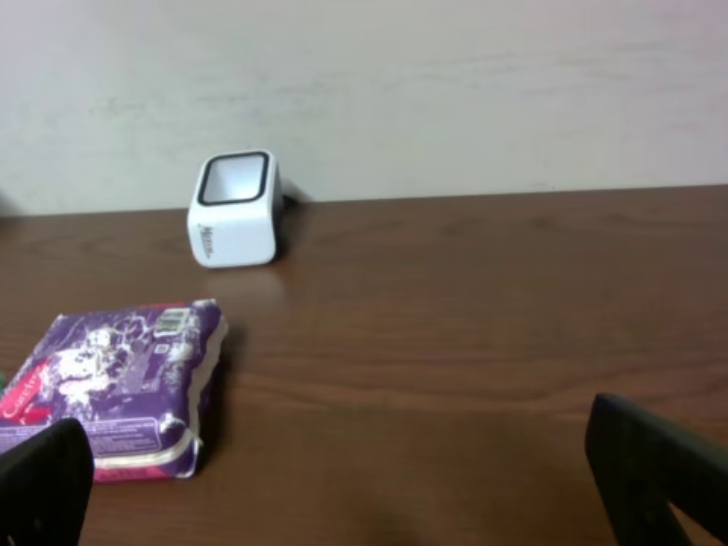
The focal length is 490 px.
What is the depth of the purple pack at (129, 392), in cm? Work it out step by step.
Real size ≈ 12.3 cm
Opposite edges: (0, 399), (207, 388)
Apparent size = sqrt((207 - 0)^2 + (399 - 388)^2) = 207 px
Distance from the camera = focal length * real size / apparent size = 490 * 12.3 / 207 = 29.1 cm
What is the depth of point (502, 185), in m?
0.58
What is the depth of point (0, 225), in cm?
72.5
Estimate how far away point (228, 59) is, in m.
0.56
